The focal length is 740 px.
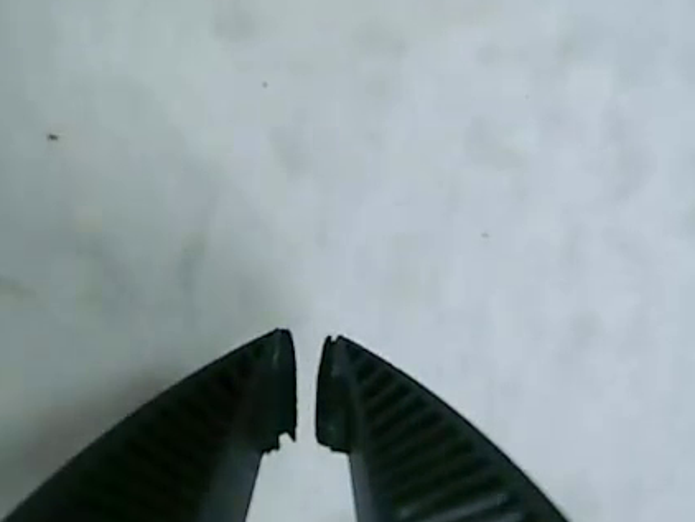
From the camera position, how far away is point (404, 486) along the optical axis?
95mm

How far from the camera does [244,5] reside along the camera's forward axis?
0.507ft

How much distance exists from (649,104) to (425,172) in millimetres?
60

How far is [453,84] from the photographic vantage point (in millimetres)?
167

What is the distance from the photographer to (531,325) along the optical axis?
6.71 inches

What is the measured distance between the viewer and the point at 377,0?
0.16 m

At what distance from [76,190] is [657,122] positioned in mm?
134

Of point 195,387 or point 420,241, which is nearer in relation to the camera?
point 195,387

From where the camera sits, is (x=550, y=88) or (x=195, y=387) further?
(x=550, y=88)

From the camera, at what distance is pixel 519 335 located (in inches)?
6.69

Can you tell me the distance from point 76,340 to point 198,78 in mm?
58

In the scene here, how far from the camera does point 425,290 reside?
0.16 meters

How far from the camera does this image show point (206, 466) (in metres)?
0.10

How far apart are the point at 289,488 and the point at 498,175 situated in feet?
0.27

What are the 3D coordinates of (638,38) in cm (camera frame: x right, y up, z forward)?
(6.8, 5.2, 17.6)

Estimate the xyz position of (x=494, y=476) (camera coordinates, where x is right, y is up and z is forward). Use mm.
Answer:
(19, -28, 97)

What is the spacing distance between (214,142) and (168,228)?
20mm

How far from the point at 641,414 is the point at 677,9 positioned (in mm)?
98

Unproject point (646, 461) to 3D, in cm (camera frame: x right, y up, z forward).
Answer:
(6.9, -4.6, 17.5)

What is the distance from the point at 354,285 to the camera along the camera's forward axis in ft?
0.52

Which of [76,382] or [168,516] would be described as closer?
[168,516]
